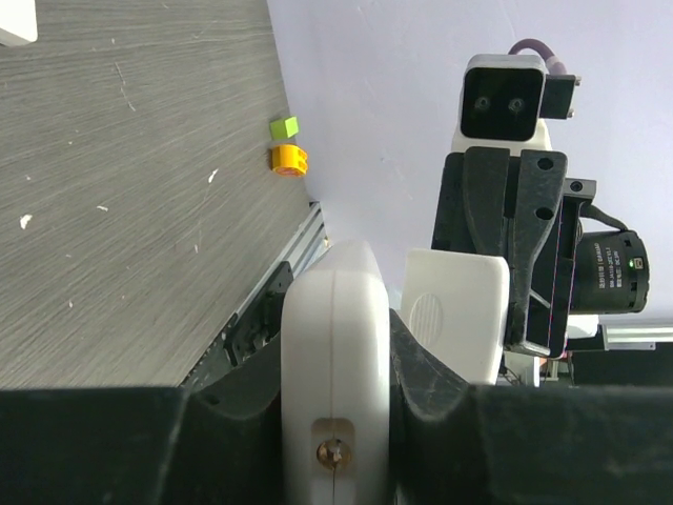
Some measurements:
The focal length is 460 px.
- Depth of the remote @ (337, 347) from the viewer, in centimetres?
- 6.8 centimetres
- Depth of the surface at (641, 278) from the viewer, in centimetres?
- 26.5 centimetres
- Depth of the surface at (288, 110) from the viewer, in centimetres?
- 74.0 centimetres
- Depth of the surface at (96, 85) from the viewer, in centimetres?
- 34.9 centimetres
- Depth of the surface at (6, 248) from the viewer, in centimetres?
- 27.5 centimetres
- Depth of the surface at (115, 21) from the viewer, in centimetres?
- 37.3 centimetres
